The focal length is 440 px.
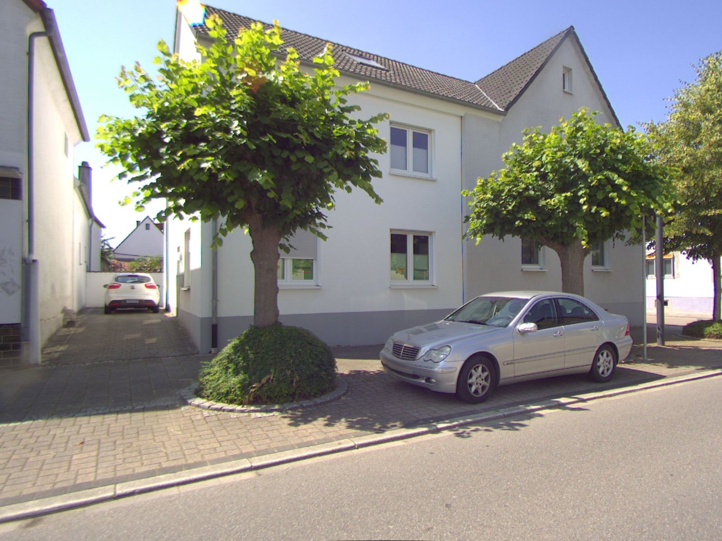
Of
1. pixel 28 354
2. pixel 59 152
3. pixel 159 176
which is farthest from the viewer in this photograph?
pixel 59 152

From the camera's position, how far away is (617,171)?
8659 mm

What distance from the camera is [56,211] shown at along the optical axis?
38.7ft

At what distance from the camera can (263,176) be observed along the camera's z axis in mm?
5275

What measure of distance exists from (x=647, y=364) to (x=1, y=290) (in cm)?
1148

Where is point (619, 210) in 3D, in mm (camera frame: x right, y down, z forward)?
(5751, -1277, 9588)

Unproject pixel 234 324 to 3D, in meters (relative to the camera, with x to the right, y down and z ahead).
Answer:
(-2.67, 1.11, 9.58)

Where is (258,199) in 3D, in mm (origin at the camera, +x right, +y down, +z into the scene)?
(-1383, -935, 6129)

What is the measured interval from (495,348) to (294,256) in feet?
19.0

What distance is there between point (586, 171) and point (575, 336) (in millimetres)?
3509

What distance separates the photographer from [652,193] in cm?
845

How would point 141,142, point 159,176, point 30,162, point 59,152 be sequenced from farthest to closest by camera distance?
point 59,152 → point 30,162 → point 159,176 → point 141,142

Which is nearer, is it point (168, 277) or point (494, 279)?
point (494, 279)

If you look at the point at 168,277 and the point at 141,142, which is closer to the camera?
the point at 141,142

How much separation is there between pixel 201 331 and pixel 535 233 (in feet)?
24.1

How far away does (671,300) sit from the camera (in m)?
26.1

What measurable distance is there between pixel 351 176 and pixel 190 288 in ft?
19.7

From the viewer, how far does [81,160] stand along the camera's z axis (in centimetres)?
2543

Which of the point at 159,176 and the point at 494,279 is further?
the point at 494,279

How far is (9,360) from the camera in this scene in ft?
25.4

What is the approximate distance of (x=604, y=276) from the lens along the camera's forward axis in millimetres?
15286

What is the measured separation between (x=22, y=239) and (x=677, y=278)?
30.7m

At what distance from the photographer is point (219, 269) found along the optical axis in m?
9.48
